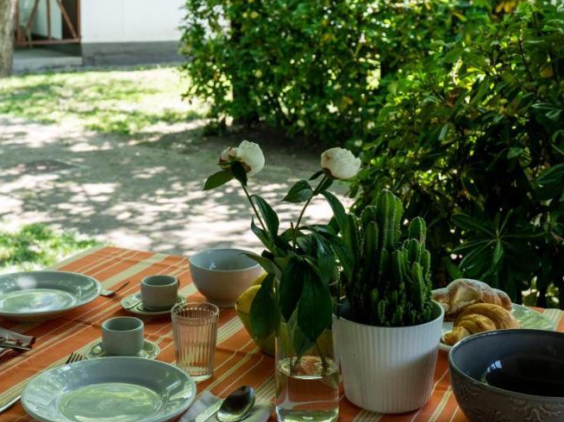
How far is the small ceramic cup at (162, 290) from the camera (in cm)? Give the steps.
Opposite edges: (139, 293), (178, 293)
Physical size ≈ 8.9 cm
Apparent size = 178 - 139 = 39 px
Focal length ≈ 1000 px
Depth = focal length · physical size / apparent size = 1000 · 8.9 / 39 = 228.2 cm
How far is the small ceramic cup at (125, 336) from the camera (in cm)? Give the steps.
Opposite edges: (101, 336), (144, 336)
Physical size ≈ 8.7 cm
Apparent size = 144 - 101 = 43 px
Depth = focal length · physical size / apparent size = 1000 · 8.7 / 43 = 202.3 cm
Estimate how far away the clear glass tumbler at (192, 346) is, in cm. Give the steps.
Opposite edges: (196, 301), (196, 382)
Physical size ≈ 15.5 cm
Apparent size = 382 - 301 = 81 px
Depth = focal length · physical size / apparent size = 1000 · 15.5 / 81 = 191.4 cm
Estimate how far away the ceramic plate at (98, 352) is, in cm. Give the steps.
Opposite edges: (87, 348), (160, 349)
Physical size ≈ 15.0 cm
Apparent size = √((160 - 87)² + (349 - 348)²) = 73 px
Depth = focal length · physical size / apparent size = 1000 · 15.0 / 73 = 205.5 cm
